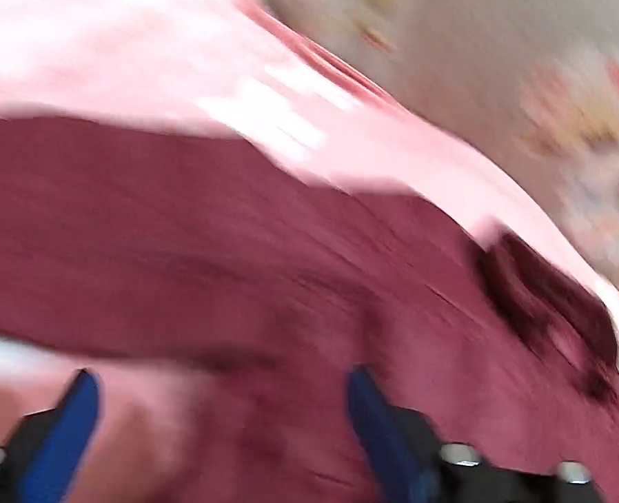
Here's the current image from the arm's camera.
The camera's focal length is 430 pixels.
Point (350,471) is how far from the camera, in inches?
6.7 in from the camera.
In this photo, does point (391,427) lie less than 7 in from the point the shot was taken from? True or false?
True.
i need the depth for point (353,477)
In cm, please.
Depth: 17.0 cm.
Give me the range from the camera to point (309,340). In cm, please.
It's about 20.5 cm away.
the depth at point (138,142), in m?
The camera is 0.248 m from point (138,142).
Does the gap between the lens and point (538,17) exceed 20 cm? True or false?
True.
